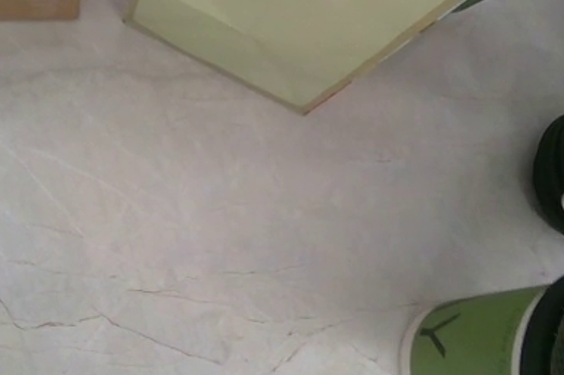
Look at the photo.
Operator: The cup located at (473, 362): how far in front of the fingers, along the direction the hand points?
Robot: approximately 10 centimeters
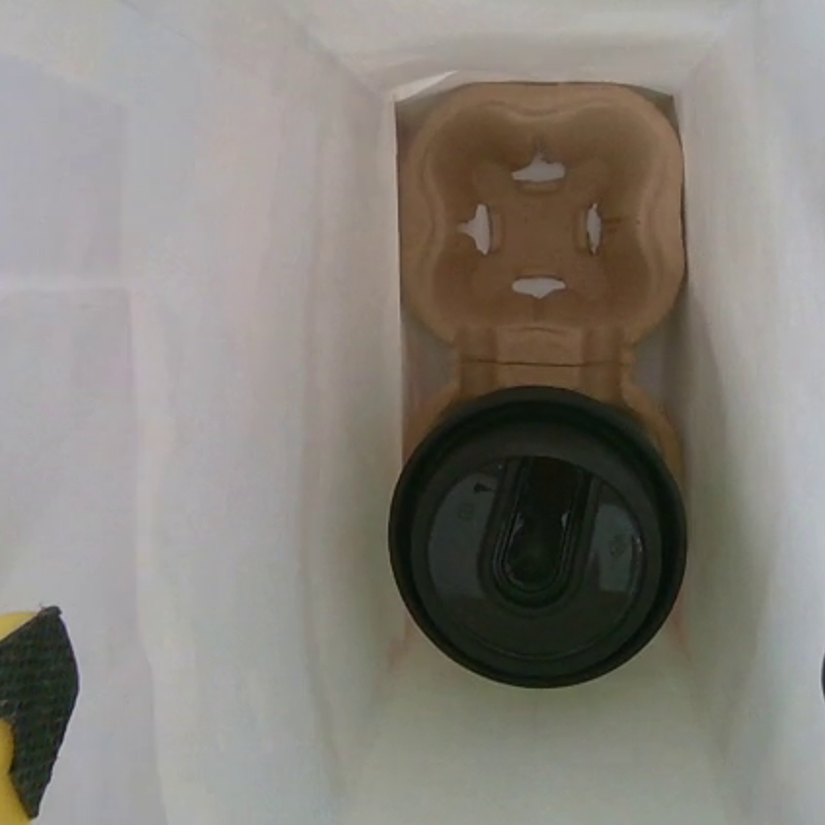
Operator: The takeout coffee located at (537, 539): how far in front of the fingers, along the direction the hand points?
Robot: approximately 10 centimeters
